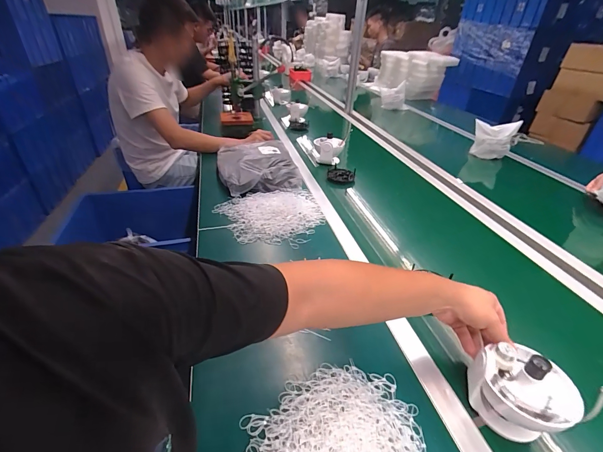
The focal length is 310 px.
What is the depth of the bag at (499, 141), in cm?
132.7
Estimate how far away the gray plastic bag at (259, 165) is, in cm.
107.8
